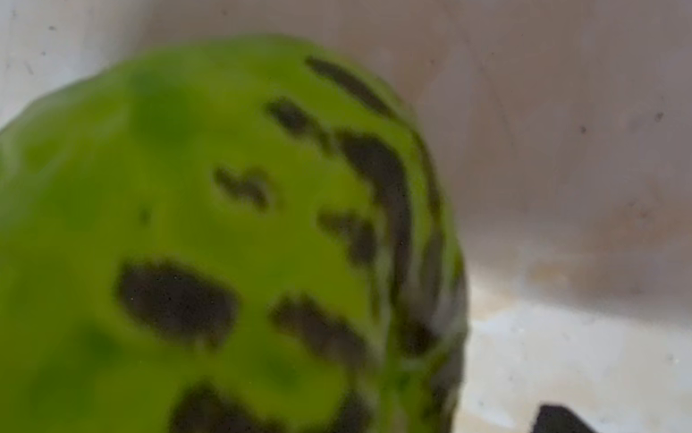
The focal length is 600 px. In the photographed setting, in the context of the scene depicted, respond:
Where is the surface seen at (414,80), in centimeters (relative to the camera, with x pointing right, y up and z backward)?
(1.2, 2.3, -11.0)

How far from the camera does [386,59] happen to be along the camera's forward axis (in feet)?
0.353

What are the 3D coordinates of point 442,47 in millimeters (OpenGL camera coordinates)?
(16, 28, -107)

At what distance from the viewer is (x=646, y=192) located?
121mm

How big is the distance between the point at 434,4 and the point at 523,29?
16mm

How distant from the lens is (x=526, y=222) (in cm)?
12.3

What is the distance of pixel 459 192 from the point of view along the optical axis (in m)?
0.120

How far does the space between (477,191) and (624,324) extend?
40 millimetres

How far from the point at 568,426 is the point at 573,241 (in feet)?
0.110

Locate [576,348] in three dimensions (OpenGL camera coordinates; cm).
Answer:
(4.5, -2.3, -13.6)

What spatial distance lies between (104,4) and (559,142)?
0.282 feet

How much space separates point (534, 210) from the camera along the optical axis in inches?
4.80

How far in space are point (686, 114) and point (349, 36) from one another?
60mm

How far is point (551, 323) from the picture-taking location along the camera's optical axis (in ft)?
0.437

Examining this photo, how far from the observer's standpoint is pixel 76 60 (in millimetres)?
105

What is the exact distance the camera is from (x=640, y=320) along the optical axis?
13.3 centimetres

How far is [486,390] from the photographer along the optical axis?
0.461 feet
